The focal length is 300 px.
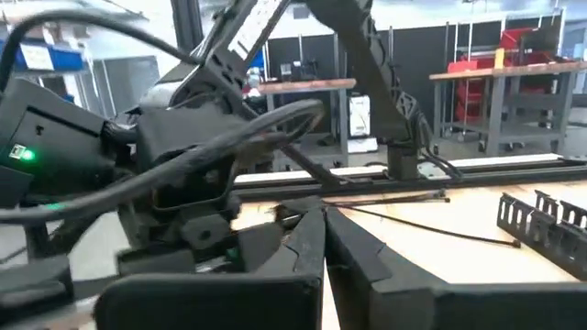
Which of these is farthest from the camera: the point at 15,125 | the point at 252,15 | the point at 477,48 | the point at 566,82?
the point at 477,48

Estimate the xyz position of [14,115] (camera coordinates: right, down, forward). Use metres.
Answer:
(-0.148, -0.027, 0.155)

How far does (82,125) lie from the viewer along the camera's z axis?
7.01 inches

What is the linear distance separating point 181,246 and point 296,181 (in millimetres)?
434

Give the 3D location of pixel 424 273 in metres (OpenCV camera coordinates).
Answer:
(0.027, 0.022, 0.061)

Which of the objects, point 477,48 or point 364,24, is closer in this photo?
point 364,24

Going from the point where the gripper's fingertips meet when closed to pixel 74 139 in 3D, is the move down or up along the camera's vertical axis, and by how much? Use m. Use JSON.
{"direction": "up", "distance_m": 0.034}

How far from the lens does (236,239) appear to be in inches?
6.34

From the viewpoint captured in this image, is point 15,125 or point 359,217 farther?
point 359,217

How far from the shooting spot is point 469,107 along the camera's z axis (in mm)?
3360

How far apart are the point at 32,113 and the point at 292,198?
0.413m

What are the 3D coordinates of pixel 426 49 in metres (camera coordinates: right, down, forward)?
(1.542, -1.369, 3.466)

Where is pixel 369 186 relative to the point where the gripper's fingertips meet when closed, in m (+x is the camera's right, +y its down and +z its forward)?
(0.122, 0.017, 0.420)

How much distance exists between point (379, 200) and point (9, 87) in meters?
0.463

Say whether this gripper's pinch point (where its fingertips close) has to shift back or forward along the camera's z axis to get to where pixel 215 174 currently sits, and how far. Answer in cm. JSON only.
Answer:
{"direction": "forward", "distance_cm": 4.7}

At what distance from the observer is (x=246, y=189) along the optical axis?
579 millimetres

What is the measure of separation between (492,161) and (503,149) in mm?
2724

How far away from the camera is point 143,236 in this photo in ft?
0.466

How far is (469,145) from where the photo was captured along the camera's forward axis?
3.388 meters

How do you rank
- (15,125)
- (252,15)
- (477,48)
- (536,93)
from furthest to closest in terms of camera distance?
(477,48), (536,93), (252,15), (15,125)

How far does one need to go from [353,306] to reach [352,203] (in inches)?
17.16

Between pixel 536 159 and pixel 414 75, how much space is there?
10.696ft

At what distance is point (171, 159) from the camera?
14.9cm

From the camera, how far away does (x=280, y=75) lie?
7.584 ft

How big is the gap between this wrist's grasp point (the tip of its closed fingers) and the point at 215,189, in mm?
73

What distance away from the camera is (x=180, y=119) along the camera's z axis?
0.545ft
